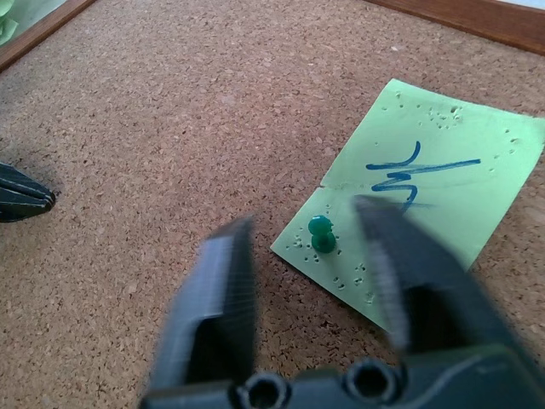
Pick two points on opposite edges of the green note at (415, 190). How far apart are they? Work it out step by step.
Real size ~ 5.7 cm
Endpoints: (347, 141), (486, 241)
Size in the image = sqrt((486 - 347)**2 + (241 - 141)**2) = 171 px
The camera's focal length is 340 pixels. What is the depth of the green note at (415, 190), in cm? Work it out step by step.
Distance from the camera = focal length * real size / size in the image = 340 * 5.7 / 171 = 11.3 cm
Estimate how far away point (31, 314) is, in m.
0.120
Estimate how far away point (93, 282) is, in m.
0.121
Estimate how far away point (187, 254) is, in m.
0.119
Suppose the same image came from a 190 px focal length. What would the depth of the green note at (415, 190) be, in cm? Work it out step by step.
Distance from the camera = focal length * real size / size in the image = 190 * 5.7 / 171 = 6.3 cm
